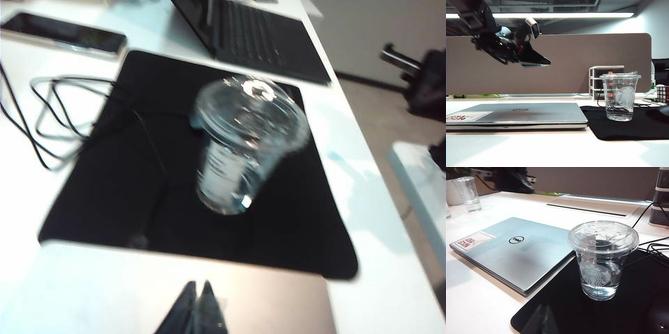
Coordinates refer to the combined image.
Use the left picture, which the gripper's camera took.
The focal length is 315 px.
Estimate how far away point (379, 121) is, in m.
2.060
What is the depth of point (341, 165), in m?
0.423
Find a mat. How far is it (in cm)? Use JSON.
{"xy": [105, 174], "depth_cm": 30.4}
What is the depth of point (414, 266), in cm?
33.2
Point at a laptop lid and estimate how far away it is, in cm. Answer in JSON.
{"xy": [272, 302], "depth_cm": 24.5}
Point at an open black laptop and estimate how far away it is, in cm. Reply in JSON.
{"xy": [257, 31], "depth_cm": 65.7}
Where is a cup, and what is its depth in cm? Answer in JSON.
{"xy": [245, 145], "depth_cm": 23.1}
